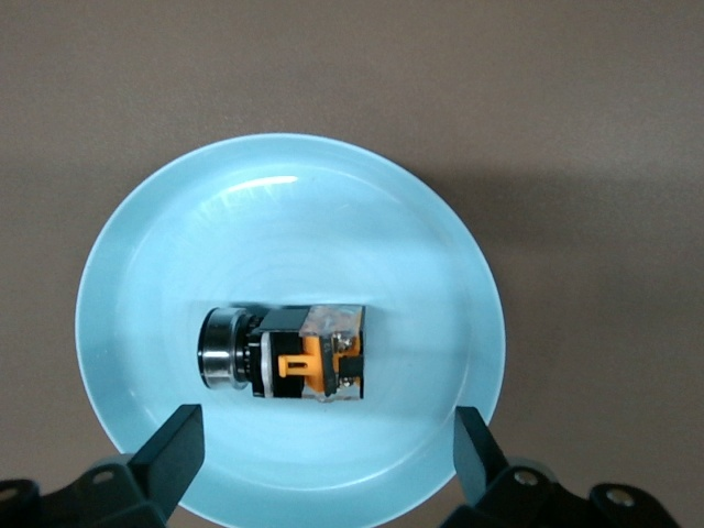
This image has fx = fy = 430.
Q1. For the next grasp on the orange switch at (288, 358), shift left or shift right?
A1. left

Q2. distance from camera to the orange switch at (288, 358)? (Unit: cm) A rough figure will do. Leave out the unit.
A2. 17

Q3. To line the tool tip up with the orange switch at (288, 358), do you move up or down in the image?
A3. up

